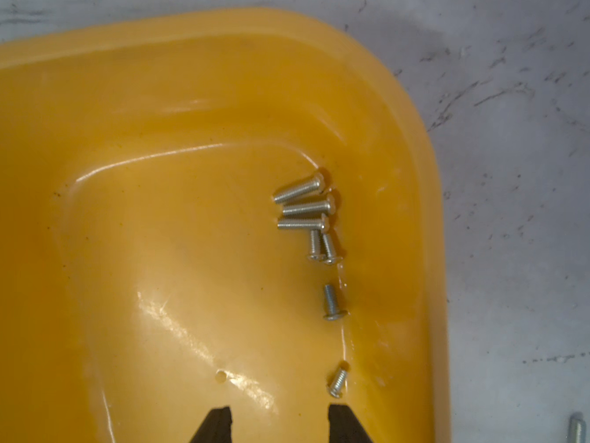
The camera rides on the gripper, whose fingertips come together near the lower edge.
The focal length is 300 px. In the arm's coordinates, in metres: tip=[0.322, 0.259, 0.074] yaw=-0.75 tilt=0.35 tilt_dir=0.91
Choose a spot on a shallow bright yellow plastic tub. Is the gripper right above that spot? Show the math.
Shallow bright yellow plastic tub: at (89, 294)
Spot straight below the gripper: (281, 348)
Gap right in the image ≈ -0.096 m
Gap up in the image ≈ 0.025 m
Image right, in the arm's axes = (cos(yaw), sin(yaw)) = (cos(-0.75), sin(-0.75)) = (0.732, -0.682)
Image up, in the arm's axes = (-sin(yaw), cos(yaw)) = (0.682, 0.732)
Move = gap right * image right + gap up * image up = -0.096 * (0.732, -0.682) + 0.025 * (0.682, 0.732) = (-0.053, 0.084) m
New position = tip + move = (0.322, 0.259) + (-0.053, 0.084) = (0.269, 0.343) m
Length of the move = sqrt((-0.053)^2 + 0.084^2) = 0.099 m
Lined up (within 0.02 m)? 0.099 >= 0.02, so no
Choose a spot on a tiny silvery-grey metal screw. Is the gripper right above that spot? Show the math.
Tiny silvery-grey metal screw: at (315, 184)
Spot straight below the gripper: (281, 348)
Gap right in the image ≈ 0.015 m
Gap up in the image ≈ 0.075 m
Image right, in the arm's axes = (cos(yaw), sin(yaw)) = (cos(-0.75), sin(-0.75)) = (0.732, -0.682)
Image up, in the arm's axes = (-sin(yaw), cos(yaw)) = (0.682, 0.732)
Move = gap right * image right + gap up * image up = 0.015 * (0.732, -0.682) + 0.075 * (0.682, 0.732) = (0.062, 0.045) m
New position = tip + move = (0.322, 0.259) + (0.062, 0.045) = (0.384, 0.304) m
Length of the move = sqrt(0.062^2 + 0.045^2) = 0.077 m
Lined up (within 0.02 m)? 0.077 >= 0.02, so no
